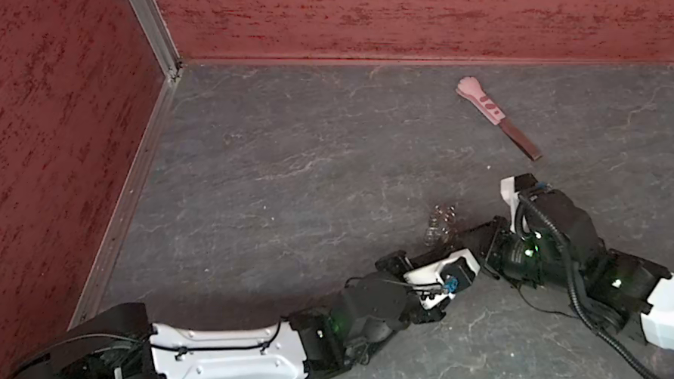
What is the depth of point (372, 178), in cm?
104.7
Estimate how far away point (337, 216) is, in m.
0.991
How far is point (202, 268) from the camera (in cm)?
92.6
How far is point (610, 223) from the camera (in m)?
0.988
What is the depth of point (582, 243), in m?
0.596
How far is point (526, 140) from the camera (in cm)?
111.3
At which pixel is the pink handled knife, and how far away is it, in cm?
(468, 87), 115.1 cm
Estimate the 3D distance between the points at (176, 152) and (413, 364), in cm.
61.1
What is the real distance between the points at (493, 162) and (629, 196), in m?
0.259
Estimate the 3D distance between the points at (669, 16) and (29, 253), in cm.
125.3
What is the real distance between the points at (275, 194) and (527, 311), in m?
0.492
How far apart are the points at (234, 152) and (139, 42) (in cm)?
33.1
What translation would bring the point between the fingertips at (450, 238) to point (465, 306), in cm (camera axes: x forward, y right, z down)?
10.1, 3.2, 13.3
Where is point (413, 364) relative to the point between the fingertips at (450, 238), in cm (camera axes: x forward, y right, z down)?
4.7, -5.3, 20.2
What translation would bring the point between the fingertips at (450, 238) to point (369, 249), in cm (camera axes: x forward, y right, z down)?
16.5, -12.9, 5.7
